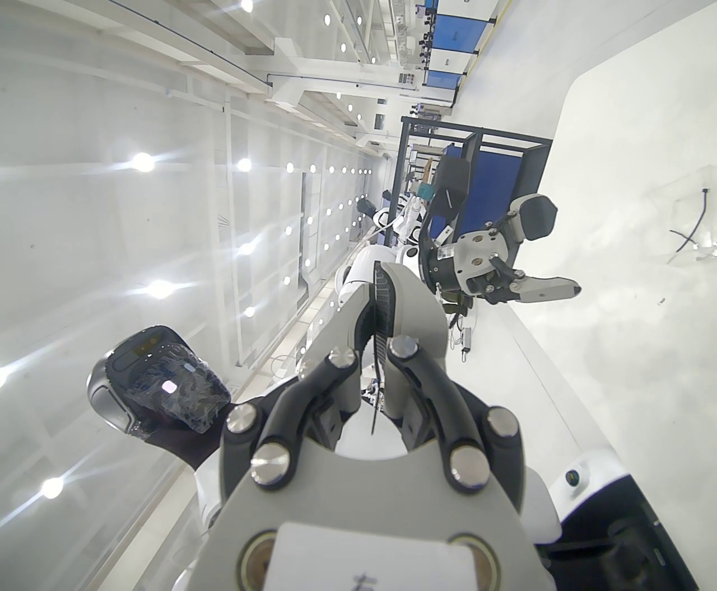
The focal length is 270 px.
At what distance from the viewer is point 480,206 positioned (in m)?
1.73

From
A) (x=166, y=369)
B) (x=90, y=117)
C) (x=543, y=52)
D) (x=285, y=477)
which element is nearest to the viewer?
(x=285, y=477)

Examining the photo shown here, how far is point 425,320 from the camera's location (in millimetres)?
103

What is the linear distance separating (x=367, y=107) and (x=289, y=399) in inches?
318.91

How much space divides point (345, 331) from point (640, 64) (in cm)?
68.2

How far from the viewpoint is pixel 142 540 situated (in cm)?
369.4

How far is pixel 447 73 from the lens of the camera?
17.377ft

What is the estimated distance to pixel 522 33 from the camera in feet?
9.62

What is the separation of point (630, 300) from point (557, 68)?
8.745ft

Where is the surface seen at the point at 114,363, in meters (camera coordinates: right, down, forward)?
(-0.408, 0.131, 0.397)

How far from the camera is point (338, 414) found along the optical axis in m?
0.09

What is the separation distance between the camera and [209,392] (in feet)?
1.57

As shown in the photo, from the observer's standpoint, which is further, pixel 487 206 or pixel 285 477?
pixel 487 206

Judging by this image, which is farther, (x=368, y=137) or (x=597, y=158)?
(x=368, y=137)

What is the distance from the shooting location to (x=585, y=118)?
1.848ft

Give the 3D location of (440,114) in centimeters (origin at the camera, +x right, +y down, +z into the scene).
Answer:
(152.8, -356.3, 564.3)

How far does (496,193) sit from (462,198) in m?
1.66

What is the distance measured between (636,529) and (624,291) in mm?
751

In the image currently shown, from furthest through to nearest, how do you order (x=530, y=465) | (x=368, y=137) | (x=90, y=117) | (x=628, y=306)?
(x=368, y=137) > (x=90, y=117) > (x=530, y=465) > (x=628, y=306)

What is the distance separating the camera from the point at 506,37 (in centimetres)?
351.8

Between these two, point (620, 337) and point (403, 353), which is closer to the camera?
point (403, 353)

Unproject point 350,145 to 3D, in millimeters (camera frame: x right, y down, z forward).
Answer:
(-457, -3763, 7343)

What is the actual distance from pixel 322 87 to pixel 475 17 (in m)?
2.80
